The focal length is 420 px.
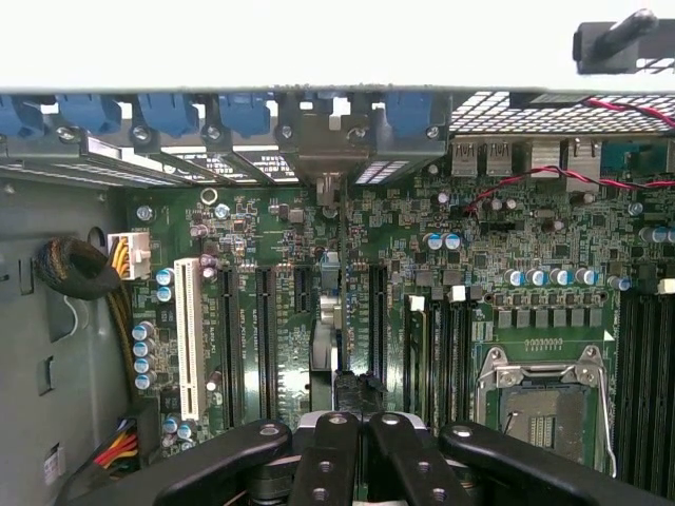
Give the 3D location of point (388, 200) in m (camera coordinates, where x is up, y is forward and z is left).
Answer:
(0.031, 0.226, -0.028)

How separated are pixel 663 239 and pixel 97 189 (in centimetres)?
30.3

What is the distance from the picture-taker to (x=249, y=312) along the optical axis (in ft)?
0.753

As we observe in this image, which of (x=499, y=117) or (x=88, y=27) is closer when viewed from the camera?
(x=88, y=27)

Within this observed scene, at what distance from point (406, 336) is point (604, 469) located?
5.68 inches

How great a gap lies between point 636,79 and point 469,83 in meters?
0.032

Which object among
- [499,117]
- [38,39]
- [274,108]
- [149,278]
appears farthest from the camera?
[149,278]

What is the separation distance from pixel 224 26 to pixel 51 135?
2.83 inches

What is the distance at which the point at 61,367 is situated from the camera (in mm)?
181

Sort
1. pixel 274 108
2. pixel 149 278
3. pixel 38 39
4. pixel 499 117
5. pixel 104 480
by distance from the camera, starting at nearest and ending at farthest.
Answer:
pixel 38 39, pixel 274 108, pixel 499 117, pixel 104 480, pixel 149 278

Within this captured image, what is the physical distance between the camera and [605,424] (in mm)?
237

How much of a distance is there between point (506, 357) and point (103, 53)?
232mm

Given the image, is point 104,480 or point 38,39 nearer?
point 38,39

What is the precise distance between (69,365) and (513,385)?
22.8 cm

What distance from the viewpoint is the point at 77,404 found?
7.51 inches

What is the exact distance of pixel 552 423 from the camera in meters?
0.238

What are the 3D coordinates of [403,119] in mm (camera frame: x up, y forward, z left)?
(35, 106, -17)

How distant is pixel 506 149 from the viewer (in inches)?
8.23

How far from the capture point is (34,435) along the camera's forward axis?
0.536 ft

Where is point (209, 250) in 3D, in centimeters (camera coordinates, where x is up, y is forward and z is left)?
(0.4, 22.6, 6.9)

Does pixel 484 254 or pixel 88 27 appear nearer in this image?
pixel 88 27

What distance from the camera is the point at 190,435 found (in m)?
0.230

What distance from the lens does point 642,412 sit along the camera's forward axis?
238 millimetres
